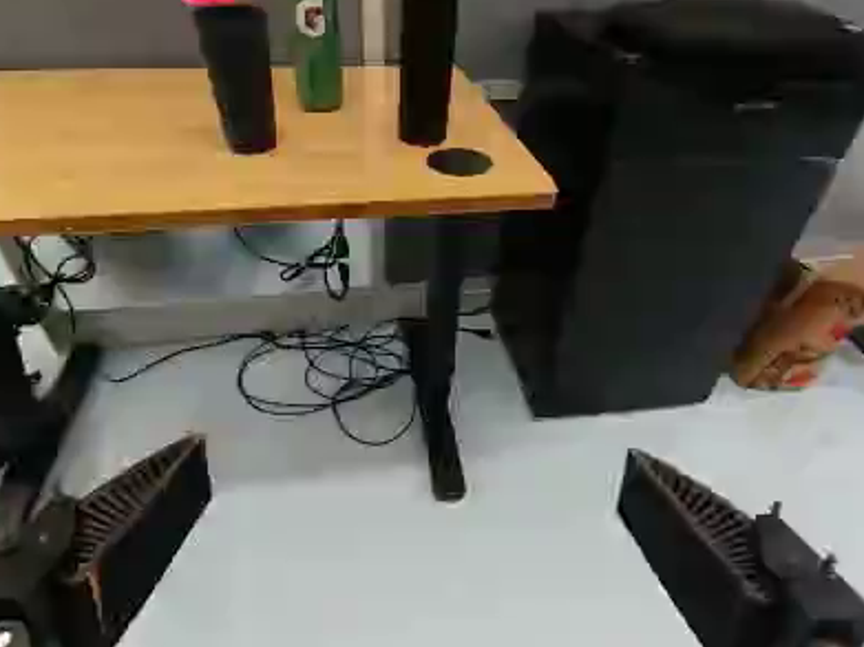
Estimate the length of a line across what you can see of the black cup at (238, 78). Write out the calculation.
Physical span: about 7.5 cm
Opposite edges: (210, 82), (269, 75)
Apparent span = sqrt((269 - 210)^2 + (82 - 75)^2) = 59 px
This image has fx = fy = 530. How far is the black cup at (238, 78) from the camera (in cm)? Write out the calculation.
Depth = focal length * physical span / apparent span = 530 * 7.5 / 59 = 67.4 cm
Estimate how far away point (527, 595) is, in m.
0.93
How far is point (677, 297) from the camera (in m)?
1.07
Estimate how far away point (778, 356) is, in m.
1.30
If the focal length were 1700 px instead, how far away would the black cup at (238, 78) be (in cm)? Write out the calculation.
Depth = focal length * physical span / apparent span = 1700 * 7.5 / 59 = 216.1 cm
